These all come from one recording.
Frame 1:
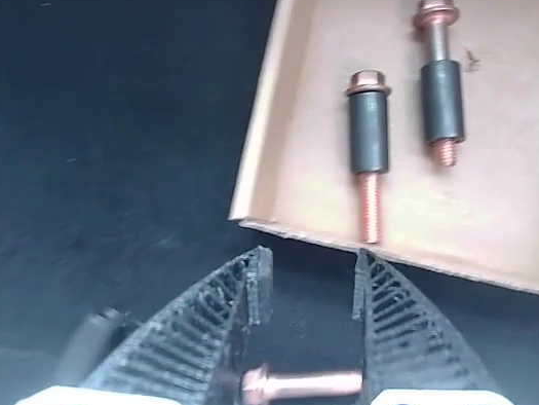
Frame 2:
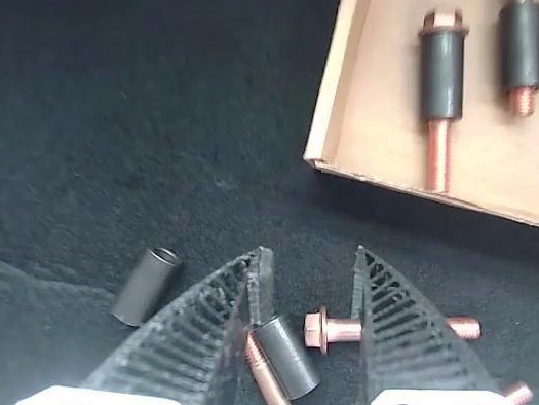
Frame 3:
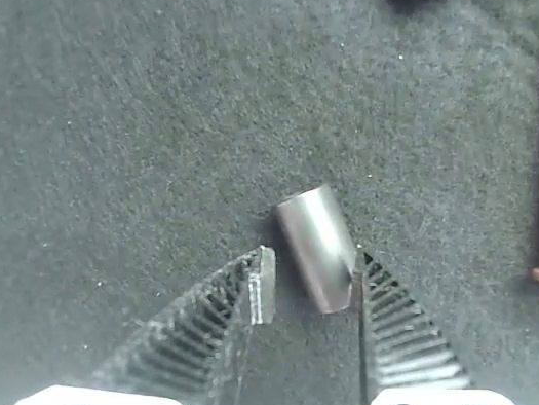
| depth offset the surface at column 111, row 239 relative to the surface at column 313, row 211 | 32 millimeters |
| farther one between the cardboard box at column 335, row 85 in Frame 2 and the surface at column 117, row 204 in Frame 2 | The surface at column 117, row 204 in Frame 2 |
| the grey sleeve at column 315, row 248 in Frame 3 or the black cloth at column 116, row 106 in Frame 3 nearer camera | The grey sleeve |
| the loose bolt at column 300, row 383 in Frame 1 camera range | 208 millimeters |
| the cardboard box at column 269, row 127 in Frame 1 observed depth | 190 millimeters |
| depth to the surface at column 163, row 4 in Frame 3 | 166 millimeters |
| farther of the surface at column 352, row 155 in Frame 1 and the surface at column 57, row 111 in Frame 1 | The surface at column 57, row 111 in Frame 1 |
